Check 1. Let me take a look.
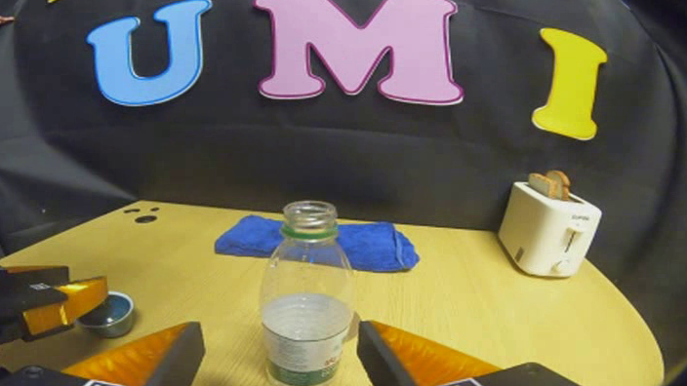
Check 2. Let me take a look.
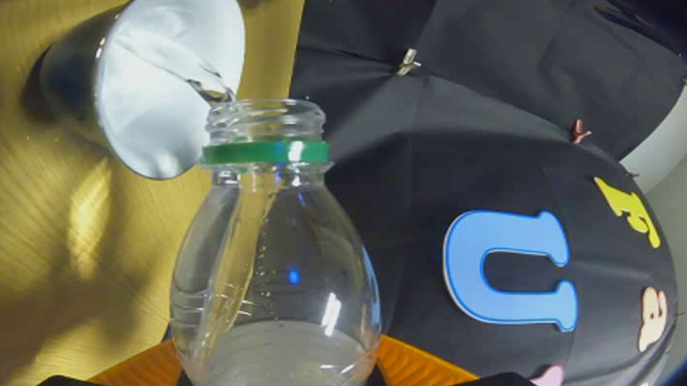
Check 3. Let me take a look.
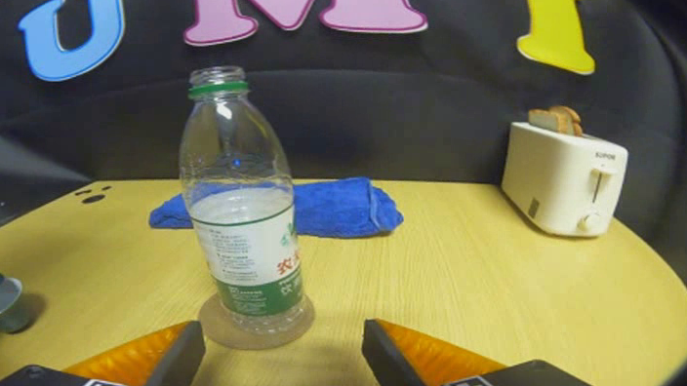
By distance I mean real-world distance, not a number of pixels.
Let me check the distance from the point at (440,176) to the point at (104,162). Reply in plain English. The actual distance between the point at (440,176) and the point at (104,162) is close to 69.1 cm.
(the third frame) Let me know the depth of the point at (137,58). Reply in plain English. The distance between the lens and the point at (137,58) is 39.5 cm.
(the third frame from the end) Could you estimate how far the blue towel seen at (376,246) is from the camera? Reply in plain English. From the lens, the blue towel seen at (376,246) is about 56.4 cm away.
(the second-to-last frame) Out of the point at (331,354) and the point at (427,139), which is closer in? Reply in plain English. From the camera's viewpoint, the closer of the point at (331,354) and the point at (427,139) is the point at (331,354).
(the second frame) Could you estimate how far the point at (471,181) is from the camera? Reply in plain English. In camera coordinates, the point at (471,181) has a depth of 57.3 cm.
